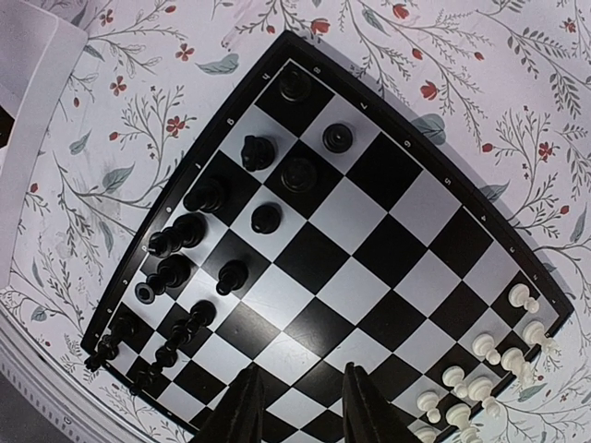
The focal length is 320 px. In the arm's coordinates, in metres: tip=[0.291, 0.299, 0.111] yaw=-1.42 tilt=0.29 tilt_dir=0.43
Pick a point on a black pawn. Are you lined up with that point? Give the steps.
Black pawn: at (233, 276)
Where the gripper would land: (311, 287)
Offset right in the picture ≈ -0.044 m
Offset up in the picture ≈ 0.008 m
Picture right, in the arm's axes = (cos(yaw), sin(yaw)) = (cos(-1.42), sin(-1.42)) = (0.150, -0.989)
Picture up, in the arm's axes = (-sin(yaw), cos(yaw)) = (0.989, 0.150)
Move = offset right * picture right + offset up * picture up = -0.044 * (0.150, -0.989) + 0.008 * (0.989, 0.150) = (0.001, 0.045) m
Goal = tip + move = (0.291, 0.299) + (0.001, 0.045) = (0.292, 0.344) m
Distance to move = sqrt(0.001^2 + 0.045^2) = 0.045 m
Lined up (within 0.02 m)? 0.045 >= 0.02, so no
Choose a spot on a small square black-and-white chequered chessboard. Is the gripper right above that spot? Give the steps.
Small square black-and-white chequered chessboard: at (379, 274)
Where the gripper would land: (311, 287)
Offset right in the picture ≈ 0.038 m
Offset up in the picture ≈ 0.006 m
Picture right, in the arm's axes = (cos(yaw), sin(yaw)) = (cos(-1.42), sin(-1.42)) = (0.150, -0.989)
Picture up, in the arm's axes = (-sin(yaw), cos(yaw)) = (0.989, 0.150)
Move = offset right * picture right + offset up * picture up = 0.038 * (0.150, -0.989) + 0.006 * (0.989, 0.150) = (0.012, -0.037) m
Goal = tip + move = (0.291, 0.299) + (0.012, -0.037) = (0.303, 0.262) m
Distance to move = sqrt(0.012^2 + (-0.037)^2) = 0.039 m
Lined up (within 0.02 m)? 0.039 >= 0.02, so no
